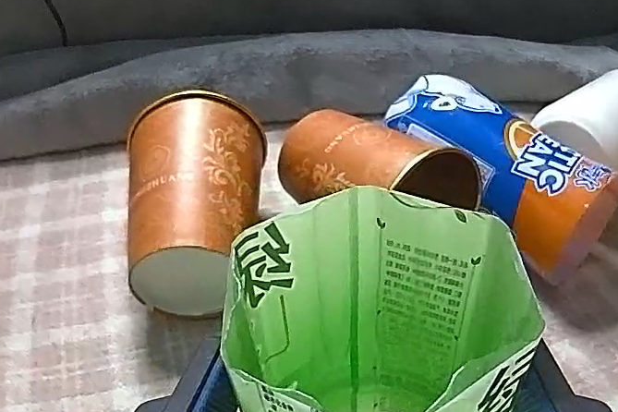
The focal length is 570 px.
Q1. Trimming a strip off just one side edge, which side, right or left, would you crop to cut out the copper cup located at (x=197, y=151) but keep the white cup located at (x=617, y=118)? Format: JSON
A1. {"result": "left"}

Q2. If the copper cup located at (x=197, y=151) and the white cup located at (x=617, y=118) were both pushed leftward across the camera's view, which of the copper cup located at (x=197, y=151) or the white cup located at (x=617, y=118) would be in the lead? Format: JSON
A2. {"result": "the copper cup"}

